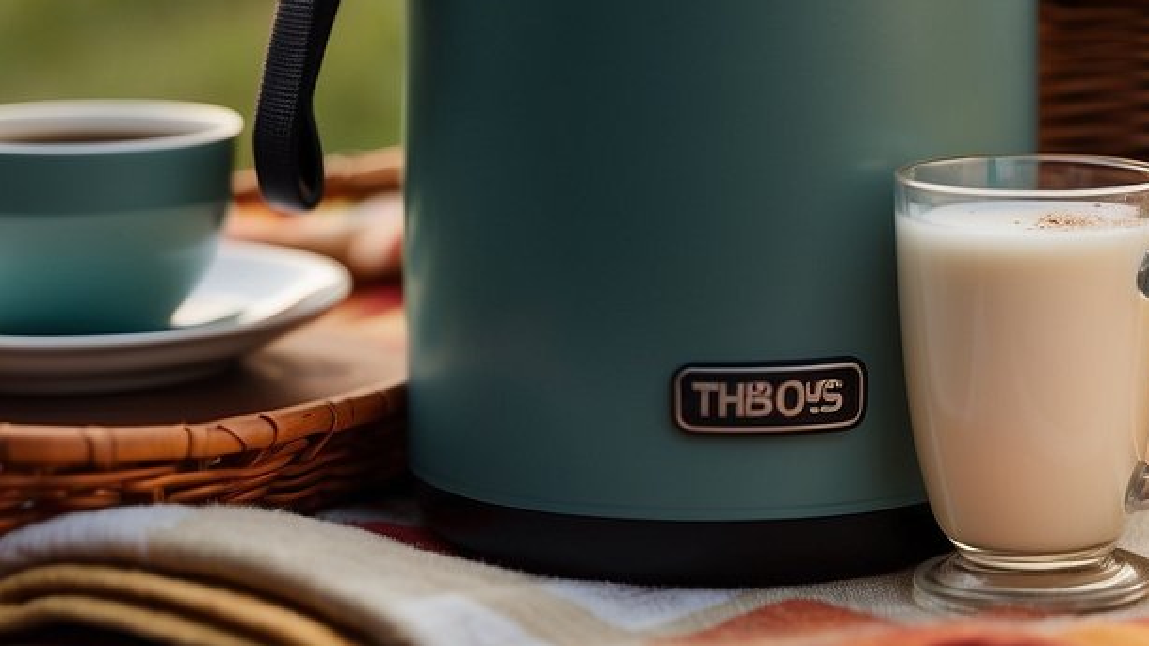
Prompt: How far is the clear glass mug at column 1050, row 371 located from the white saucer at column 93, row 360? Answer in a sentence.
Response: The 3D distance between the clear glass mug at column 1050, row 371 and the white saucer at column 93, row 360 comes to 27.9 cm.

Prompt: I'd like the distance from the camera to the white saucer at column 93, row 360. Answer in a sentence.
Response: The white saucer at column 93, row 360 sits 100.5 cm from the camera.

